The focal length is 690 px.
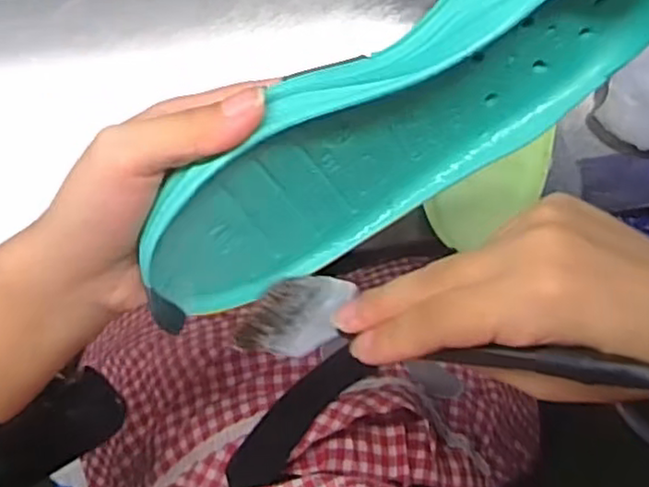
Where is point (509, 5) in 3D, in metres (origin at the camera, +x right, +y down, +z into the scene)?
(0.065, -0.084, 0.239)

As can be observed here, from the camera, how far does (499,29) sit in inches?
9.34

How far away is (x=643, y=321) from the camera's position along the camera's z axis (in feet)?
0.714

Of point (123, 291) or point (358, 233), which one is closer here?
point (123, 291)

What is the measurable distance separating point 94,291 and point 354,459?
216 millimetres

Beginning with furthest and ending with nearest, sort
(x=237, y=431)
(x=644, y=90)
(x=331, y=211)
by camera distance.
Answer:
1. (x=644, y=90)
2. (x=237, y=431)
3. (x=331, y=211)

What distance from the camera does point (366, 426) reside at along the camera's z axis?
0.434 meters

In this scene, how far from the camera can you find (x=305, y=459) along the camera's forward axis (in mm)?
421

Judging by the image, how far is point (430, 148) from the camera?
0.962 feet

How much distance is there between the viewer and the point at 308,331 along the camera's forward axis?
0.941 feet

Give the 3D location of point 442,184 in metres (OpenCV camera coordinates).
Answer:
(0.052, -0.026, 0.300)

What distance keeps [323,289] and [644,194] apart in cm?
37.9

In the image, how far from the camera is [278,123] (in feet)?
0.802

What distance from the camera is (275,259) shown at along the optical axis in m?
0.305

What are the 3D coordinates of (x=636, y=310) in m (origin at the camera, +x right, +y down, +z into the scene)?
(0.100, 0.022, 0.219)

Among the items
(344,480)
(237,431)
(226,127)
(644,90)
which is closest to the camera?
(226,127)

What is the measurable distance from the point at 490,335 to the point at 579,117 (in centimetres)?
39.0

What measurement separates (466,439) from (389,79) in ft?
0.911

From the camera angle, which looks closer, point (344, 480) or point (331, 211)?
point (331, 211)

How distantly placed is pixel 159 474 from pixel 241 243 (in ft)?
0.733

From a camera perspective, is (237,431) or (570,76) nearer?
(570,76)

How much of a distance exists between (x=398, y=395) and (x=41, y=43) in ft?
1.261

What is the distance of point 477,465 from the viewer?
1.476ft
